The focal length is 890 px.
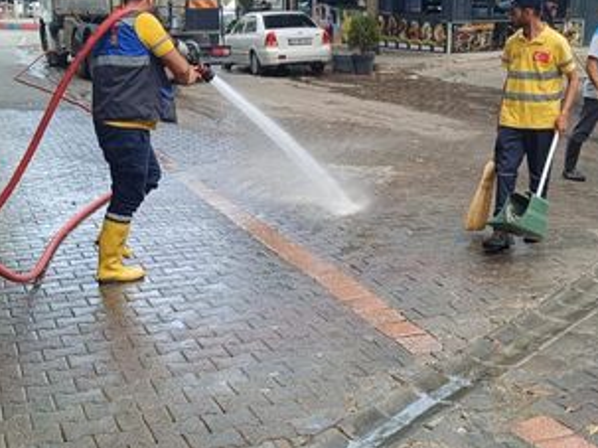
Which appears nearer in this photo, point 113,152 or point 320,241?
point 113,152

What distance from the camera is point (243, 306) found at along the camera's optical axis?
5.20 metres

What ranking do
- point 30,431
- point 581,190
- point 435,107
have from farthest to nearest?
point 435,107 > point 581,190 > point 30,431

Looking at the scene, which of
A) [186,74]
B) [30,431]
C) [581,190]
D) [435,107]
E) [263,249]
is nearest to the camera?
[30,431]

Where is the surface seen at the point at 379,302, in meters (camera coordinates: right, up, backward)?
(0.48, -0.46, -5.23)

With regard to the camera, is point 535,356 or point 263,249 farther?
point 263,249

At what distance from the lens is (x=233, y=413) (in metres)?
3.97

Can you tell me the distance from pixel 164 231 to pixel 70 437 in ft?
10.2

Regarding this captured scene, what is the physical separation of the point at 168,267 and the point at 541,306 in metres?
2.42

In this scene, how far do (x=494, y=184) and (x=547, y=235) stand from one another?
0.61 meters

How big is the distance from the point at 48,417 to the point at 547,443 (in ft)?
7.04

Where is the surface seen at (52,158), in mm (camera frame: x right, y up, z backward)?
(-2763, 734, -9945)

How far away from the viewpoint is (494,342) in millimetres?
4674

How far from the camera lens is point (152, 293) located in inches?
215

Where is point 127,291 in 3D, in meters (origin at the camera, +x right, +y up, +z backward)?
(-1.06, -0.41, -5.52)

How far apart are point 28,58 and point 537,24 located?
76.1 feet

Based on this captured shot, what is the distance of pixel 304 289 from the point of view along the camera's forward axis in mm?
5470

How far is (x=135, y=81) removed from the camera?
5147 millimetres

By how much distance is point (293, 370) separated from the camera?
14.4 feet

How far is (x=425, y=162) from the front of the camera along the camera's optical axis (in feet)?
31.1

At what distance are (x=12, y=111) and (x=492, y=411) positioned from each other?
39.6 ft

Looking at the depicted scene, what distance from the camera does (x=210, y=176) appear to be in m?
8.83
